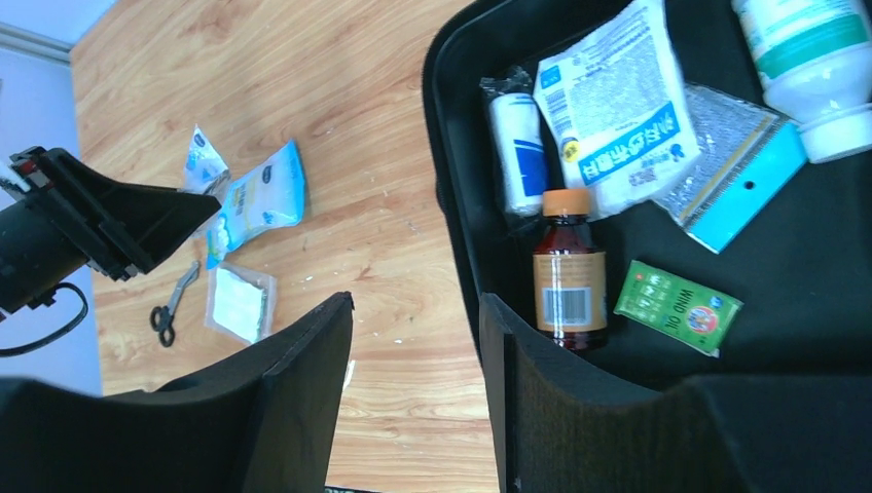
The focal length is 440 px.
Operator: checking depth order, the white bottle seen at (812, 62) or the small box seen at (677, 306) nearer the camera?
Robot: The closer one is the white bottle.
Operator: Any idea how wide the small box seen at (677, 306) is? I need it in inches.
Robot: The small box seen at (677, 306): about 1.3 in.
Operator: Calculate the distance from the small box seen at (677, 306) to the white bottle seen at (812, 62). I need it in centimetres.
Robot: The distance is about 13.7 cm.
